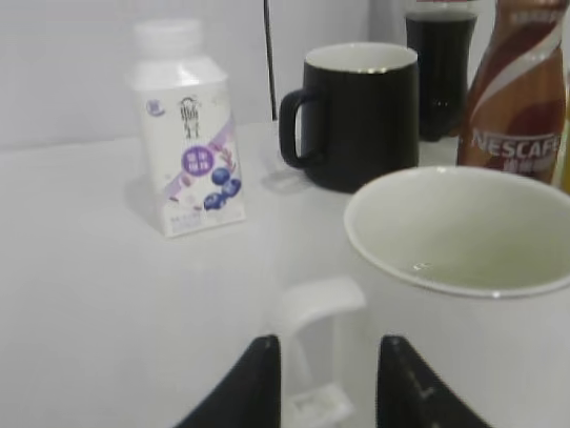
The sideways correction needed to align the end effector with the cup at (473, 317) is 4.0 centimetres right.
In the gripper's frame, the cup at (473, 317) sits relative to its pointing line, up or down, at 0.5 centimetres up.
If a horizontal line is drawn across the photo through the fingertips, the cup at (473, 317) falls above it.
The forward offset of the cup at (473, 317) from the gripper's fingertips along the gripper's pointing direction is 2.4 centimetres.
